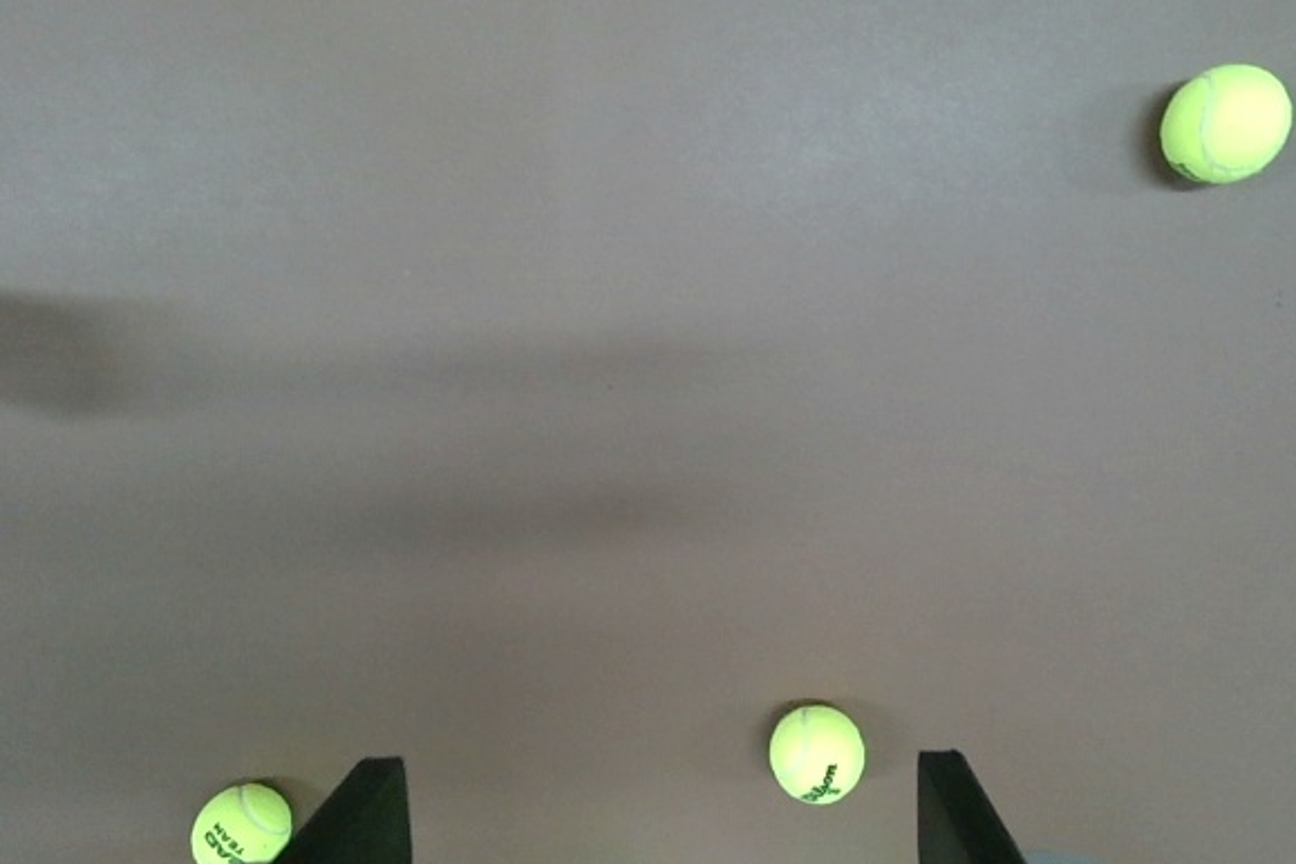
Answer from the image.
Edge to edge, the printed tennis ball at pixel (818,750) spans 6 centimetres.
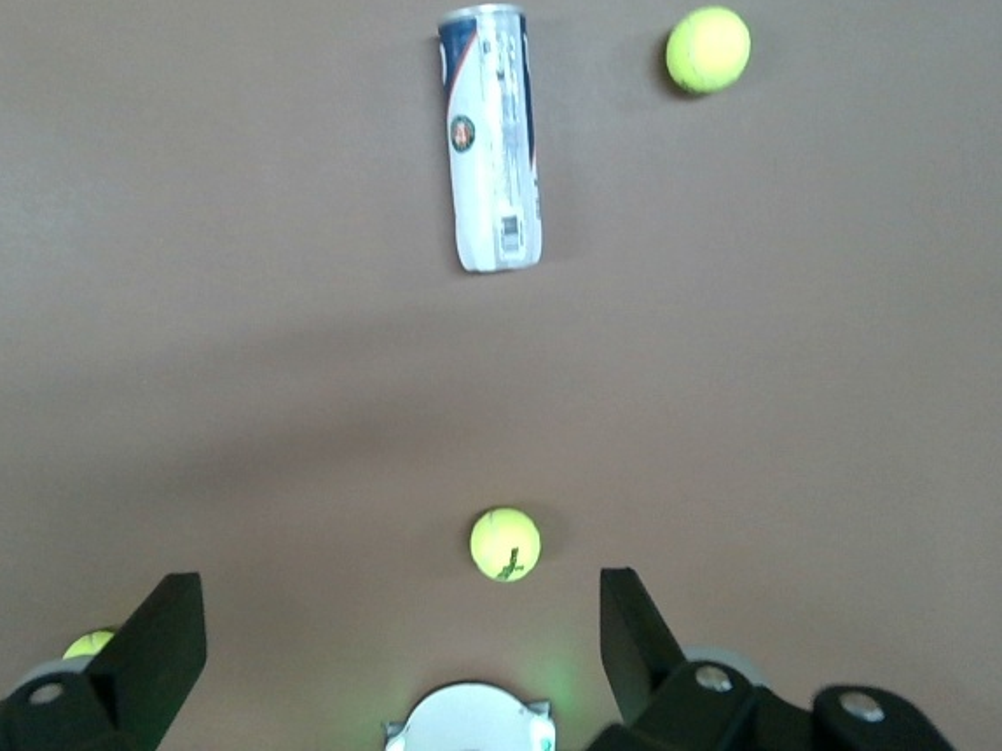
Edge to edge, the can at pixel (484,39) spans 7 centimetres.
